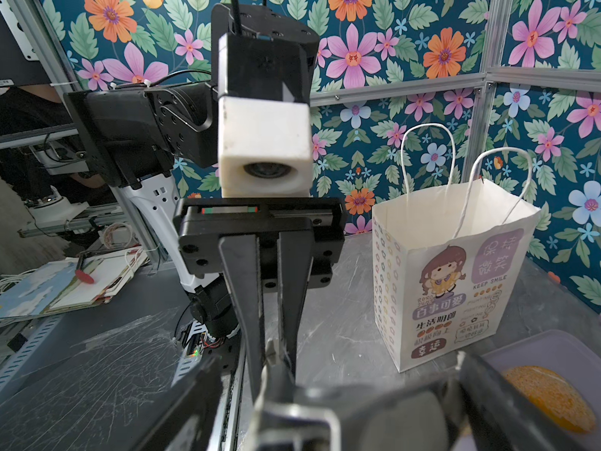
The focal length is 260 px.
**Question:** Please report the distance between the fingertips and the paper bag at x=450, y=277. [cm] Leave out the unit.
**Answer:** 32.0

**Question:** Along the viewing direction, how far away is the seeded roll in cm? Leave out the unit.
**Answer:** 36.5

**Question:** In which lateral direction, left or right, does the seeded roll sit relative to the gripper?
**Answer:** right

